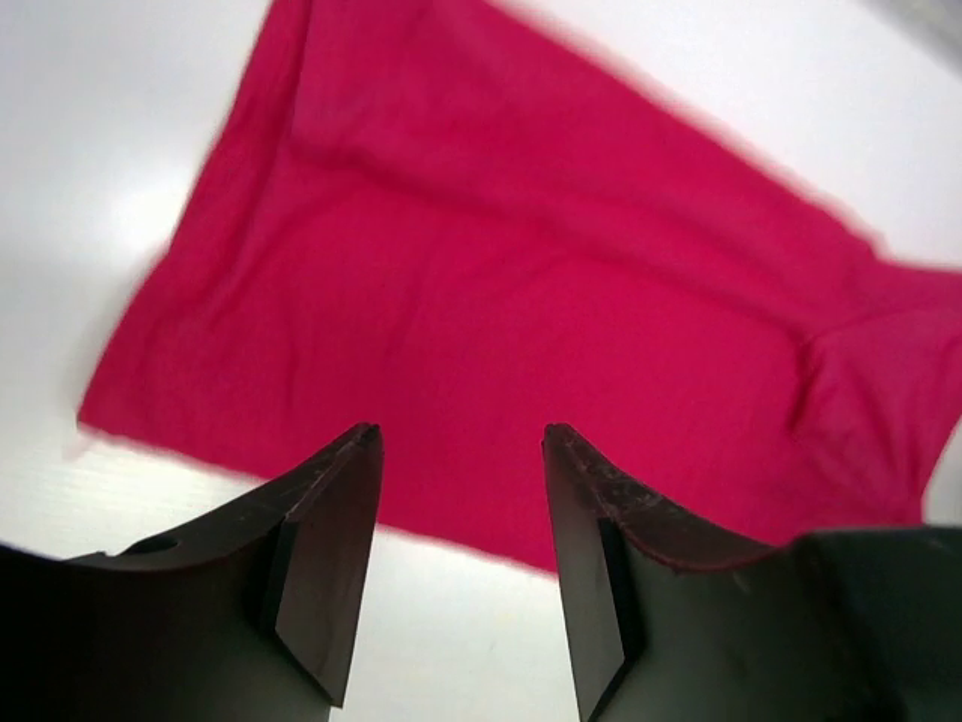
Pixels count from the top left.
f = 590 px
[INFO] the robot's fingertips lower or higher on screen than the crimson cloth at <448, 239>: lower
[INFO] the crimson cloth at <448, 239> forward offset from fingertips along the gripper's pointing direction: 197 mm
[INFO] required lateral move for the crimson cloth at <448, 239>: left
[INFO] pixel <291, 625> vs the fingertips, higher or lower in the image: lower
